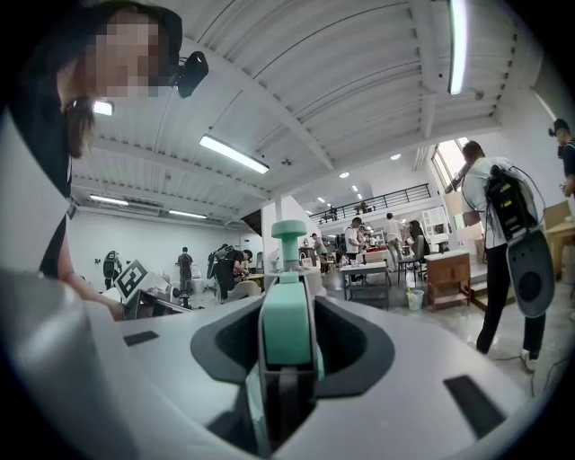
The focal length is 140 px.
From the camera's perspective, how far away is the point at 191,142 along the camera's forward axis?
5.591 feet

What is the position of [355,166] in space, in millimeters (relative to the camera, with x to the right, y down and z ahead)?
(1329, -1238, 2426)

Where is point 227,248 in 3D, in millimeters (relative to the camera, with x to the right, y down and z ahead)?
(-1188, 389, 2496)

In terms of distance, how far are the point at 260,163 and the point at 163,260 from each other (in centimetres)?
471.4

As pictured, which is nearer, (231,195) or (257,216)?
(231,195)

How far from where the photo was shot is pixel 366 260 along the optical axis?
211.2 centimetres

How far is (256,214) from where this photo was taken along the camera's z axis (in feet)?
15.65

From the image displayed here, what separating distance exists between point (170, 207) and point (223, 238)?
2.29 metres

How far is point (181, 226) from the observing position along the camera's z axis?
424.4cm

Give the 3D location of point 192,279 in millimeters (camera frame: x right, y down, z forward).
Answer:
(-3432, 1838, 4091)

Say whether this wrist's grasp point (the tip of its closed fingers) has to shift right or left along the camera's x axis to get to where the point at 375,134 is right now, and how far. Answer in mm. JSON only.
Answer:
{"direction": "right", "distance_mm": 1540}

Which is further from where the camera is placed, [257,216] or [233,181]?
[257,216]

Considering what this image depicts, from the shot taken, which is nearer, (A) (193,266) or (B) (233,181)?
(B) (233,181)

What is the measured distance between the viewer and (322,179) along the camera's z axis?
283.6cm

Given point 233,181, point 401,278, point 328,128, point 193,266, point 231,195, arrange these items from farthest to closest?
point 193,266, point 231,195, point 233,181, point 401,278, point 328,128

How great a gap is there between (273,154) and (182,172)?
1776 mm

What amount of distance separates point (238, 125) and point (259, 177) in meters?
1.45

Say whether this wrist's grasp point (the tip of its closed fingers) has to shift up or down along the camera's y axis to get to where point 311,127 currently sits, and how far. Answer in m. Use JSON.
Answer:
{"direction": "up", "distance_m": 1.610}

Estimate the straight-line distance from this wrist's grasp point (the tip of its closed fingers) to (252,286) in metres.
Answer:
1.88

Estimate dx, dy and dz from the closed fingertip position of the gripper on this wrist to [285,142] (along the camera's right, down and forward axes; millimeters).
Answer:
(-54, -1506, 1962)

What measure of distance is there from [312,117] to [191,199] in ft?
12.51

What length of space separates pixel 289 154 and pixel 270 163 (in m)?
0.44

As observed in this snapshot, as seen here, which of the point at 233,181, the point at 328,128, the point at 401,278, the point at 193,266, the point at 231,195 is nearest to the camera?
the point at 328,128

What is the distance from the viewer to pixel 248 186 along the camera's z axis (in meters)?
3.23

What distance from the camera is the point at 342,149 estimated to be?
7.500ft

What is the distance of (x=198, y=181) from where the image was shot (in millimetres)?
2780

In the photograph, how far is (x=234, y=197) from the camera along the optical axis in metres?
3.79
